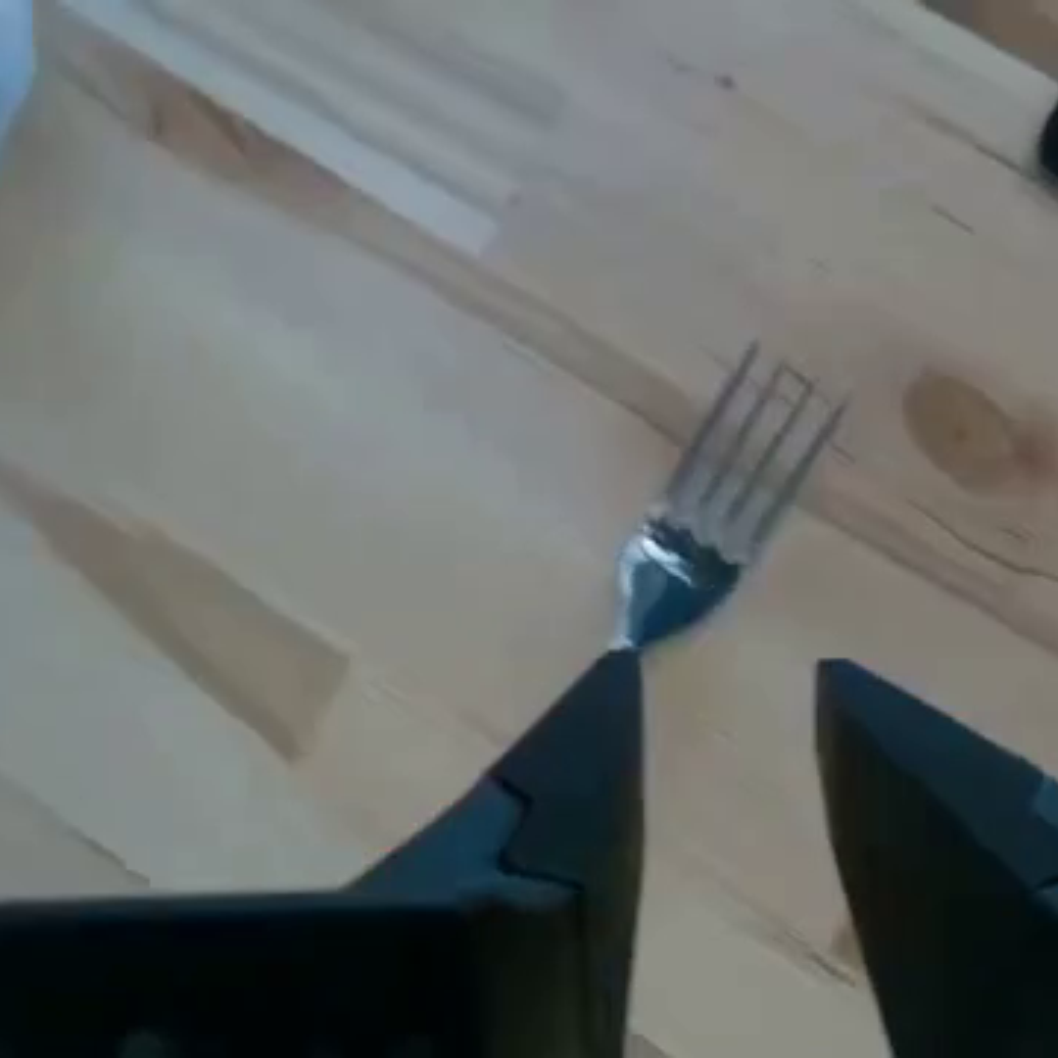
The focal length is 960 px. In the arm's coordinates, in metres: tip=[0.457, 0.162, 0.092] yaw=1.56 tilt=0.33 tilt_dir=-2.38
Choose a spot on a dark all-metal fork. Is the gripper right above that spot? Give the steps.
Dark all-metal fork: at (697, 542)
Going straight down, the gripper lands at: (818, 564)
Offset right in the picture ≈ -0.025 m
Offset up in the picture ≈ 0.005 m
Picture right, in the arm's axes = (cos(yaw), sin(yaw)) = (cos(1.56), sin(1.56)) = (0.011, 1.000)
Picture up, in the arm's axes = (-sin(yaw), cos(yaw)) = (-1.000, 0.011)
Move = offset right * picture right + offset up * picture up = -0.025 * (0.011, 1.000) + 0.005 * (-1.000, 0.011) = (-0.005, -0.025) m
New position = tip + move = (0.457, 0.162) + (-0.005, -0.025) = (0.452, 0.137) m
Length of the move = sqrt((-0.005)^2 + (-0.025)^2) = 0.025 m
Lined up (within 0.02 m)? 0.025 >= 0.02, so no
